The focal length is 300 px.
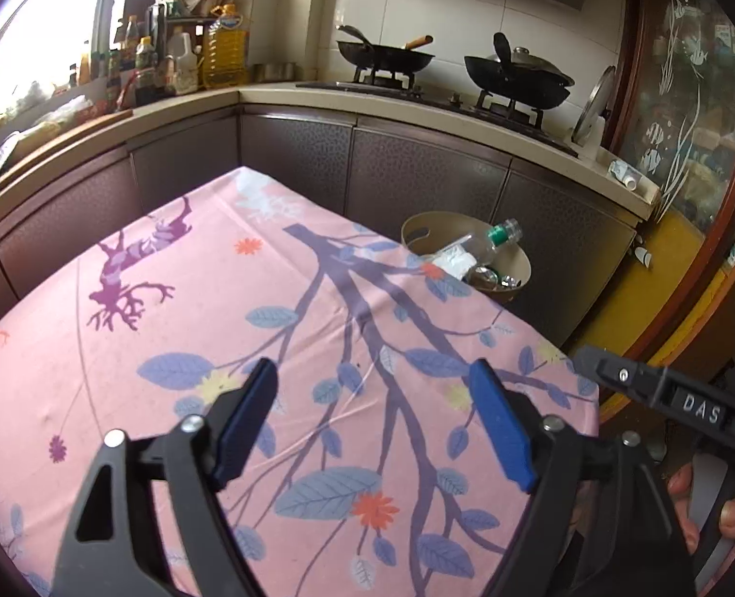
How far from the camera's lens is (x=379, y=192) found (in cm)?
72.5

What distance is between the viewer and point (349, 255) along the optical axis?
0.321 meters

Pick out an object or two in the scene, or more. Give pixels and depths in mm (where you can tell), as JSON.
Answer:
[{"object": "stove", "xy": [510, 118], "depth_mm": 616}, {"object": "green label", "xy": [494, 236], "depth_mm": 456}, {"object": "glass cabinet door", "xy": [682, 130]}, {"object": "dark kitchen counter", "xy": [415, 144], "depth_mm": 611}, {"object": "tan trash bin", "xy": [415, 229], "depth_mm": 499}]

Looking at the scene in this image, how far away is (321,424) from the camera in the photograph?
7.60 inches

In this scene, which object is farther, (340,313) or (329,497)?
(340,313)

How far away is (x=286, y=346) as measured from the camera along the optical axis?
0.764 feet

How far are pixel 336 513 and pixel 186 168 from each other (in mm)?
818

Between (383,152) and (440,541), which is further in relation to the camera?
(383,152)

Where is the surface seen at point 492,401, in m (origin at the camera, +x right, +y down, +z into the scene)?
(0.042, 0.035, 0.090)

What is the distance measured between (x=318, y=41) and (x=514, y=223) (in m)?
1.148

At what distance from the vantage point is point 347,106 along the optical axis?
23.41 inches

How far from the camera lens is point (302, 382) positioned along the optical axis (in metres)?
0.214

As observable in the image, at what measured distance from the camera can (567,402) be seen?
0.225 metres

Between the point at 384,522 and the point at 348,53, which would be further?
the point at 348,53

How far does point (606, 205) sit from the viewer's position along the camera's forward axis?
1.626 ft

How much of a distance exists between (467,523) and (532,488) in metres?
0.147

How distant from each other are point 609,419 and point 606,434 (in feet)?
0.177

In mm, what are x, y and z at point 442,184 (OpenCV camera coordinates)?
(174, -266, 649)
